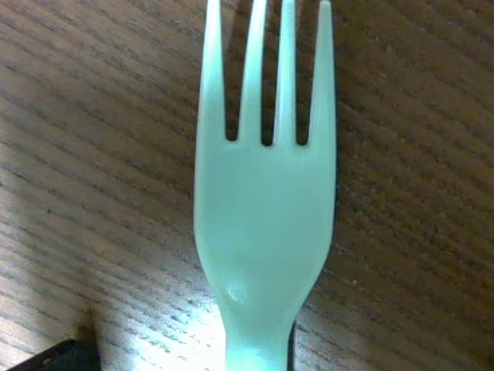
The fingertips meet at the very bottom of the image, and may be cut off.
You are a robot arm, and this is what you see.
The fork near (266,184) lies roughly 42 millimeters from the fingertips.
